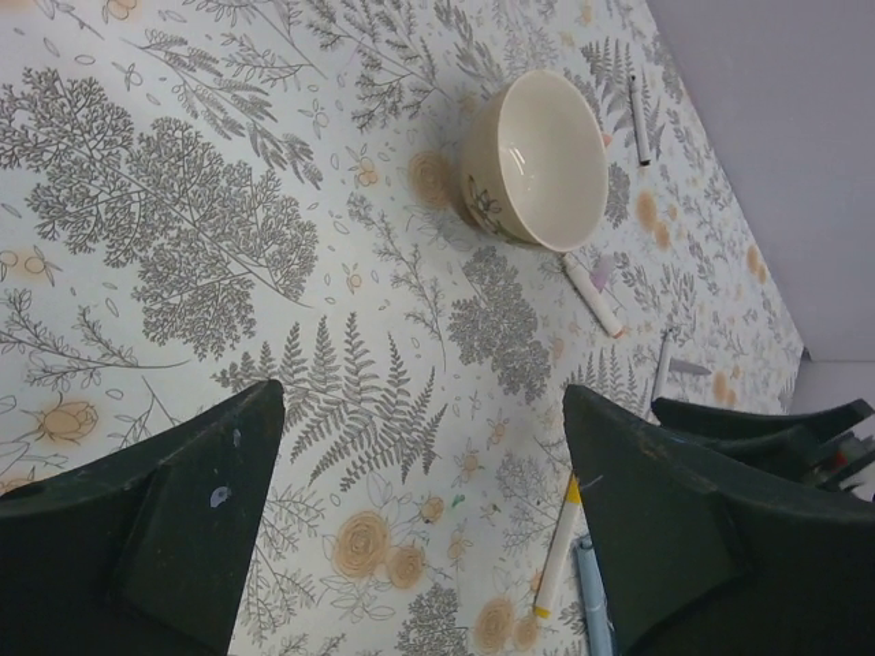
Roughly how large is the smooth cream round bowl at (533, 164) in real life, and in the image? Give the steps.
Real span: about 11.5 cm
Opposite edges: (521, 243), (552, 73)
Apparent span = sqrt((552 - 521)^2 + (243 - 73)^2) = 173 px
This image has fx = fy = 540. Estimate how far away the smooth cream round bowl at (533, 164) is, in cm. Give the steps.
Distance from the camera = focal length * real span / apparent span = 540 * 11.5 / 173 = 35.9 cm
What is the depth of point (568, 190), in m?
0.388
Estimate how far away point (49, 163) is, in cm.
22.5
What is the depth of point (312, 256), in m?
0.304
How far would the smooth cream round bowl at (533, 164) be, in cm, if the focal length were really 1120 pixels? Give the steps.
Distance from the camera = focal length * real span / apparent span = 1120 * 11.5 / 173 = 74.5 cm
